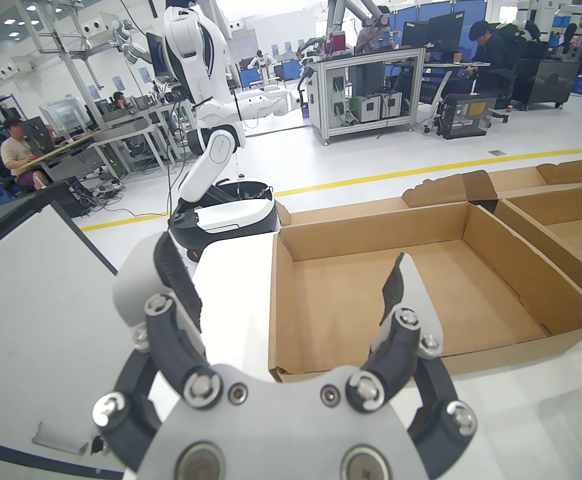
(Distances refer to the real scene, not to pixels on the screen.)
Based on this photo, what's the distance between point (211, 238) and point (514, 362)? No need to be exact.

52 inches

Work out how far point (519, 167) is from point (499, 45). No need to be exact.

63 inches

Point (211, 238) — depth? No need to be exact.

52 inches

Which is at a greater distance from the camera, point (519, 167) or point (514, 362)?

Point (519, 167)

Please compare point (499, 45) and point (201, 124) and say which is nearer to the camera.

Point (201, 124)

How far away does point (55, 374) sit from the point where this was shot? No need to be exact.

13 inches

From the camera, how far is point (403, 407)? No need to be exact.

8 inches

